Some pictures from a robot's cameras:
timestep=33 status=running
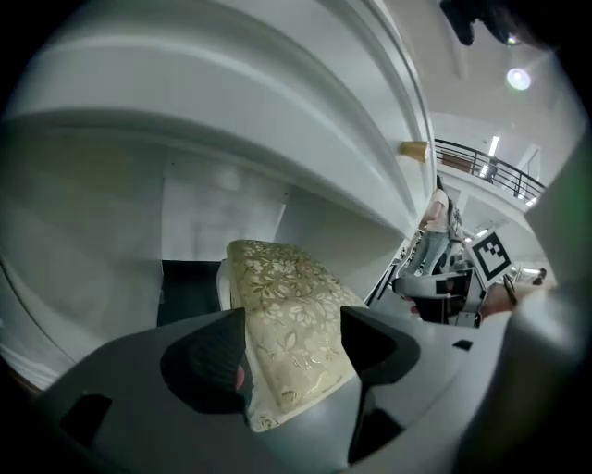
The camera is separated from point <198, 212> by 0.540 meters.
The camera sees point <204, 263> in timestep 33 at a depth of 0.674 meters.
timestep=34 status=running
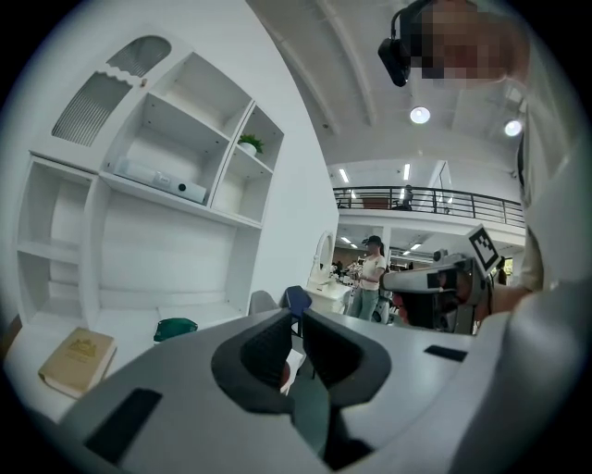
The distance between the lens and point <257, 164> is 0.667 meters.
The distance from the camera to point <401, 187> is 3.592 meters.
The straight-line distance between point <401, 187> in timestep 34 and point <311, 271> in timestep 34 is 4.124 meters.
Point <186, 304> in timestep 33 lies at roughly 0.529 meters from the camera.
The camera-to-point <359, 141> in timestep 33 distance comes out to 0.072 meters.
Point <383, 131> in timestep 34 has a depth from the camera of 3.704 meters.
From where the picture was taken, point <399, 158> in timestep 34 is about 3.689 meters away.
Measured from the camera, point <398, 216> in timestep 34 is 3.376 meters away.
